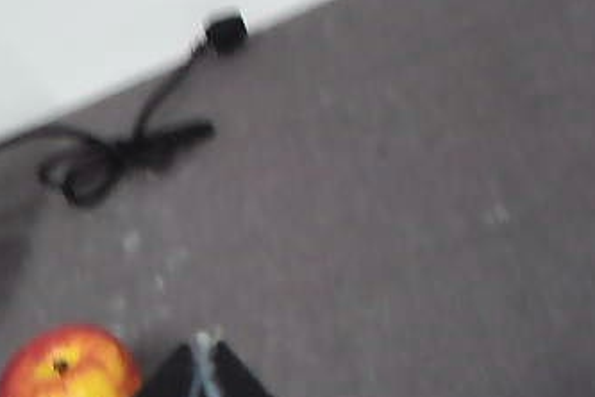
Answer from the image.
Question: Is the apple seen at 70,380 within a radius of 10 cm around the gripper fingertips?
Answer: No

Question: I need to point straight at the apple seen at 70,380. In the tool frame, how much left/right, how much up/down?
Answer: Left: 6.4 cm, then down: 14.6 cm

